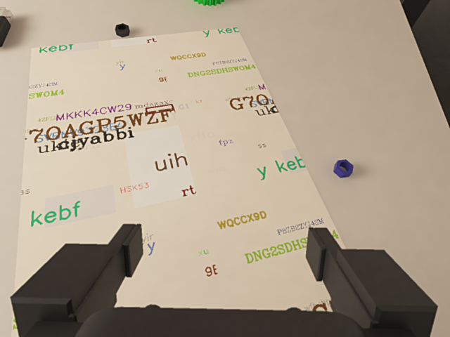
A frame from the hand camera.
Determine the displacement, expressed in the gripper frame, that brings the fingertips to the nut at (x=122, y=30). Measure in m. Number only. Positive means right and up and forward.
[-0.106, 0.122, 0.205]
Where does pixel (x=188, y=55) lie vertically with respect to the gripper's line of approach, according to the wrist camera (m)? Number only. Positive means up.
0.097
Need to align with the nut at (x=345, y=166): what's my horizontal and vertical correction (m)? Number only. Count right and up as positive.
[0.097, 0.005]
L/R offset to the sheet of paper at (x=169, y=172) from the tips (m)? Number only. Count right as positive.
-0.043
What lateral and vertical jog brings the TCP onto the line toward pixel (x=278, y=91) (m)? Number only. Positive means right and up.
[0.050, 0.062]
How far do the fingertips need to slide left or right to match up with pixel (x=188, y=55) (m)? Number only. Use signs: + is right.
-0.039
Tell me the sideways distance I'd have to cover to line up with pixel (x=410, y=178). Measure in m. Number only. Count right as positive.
0.150
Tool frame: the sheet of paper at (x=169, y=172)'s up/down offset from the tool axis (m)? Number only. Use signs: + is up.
0.003
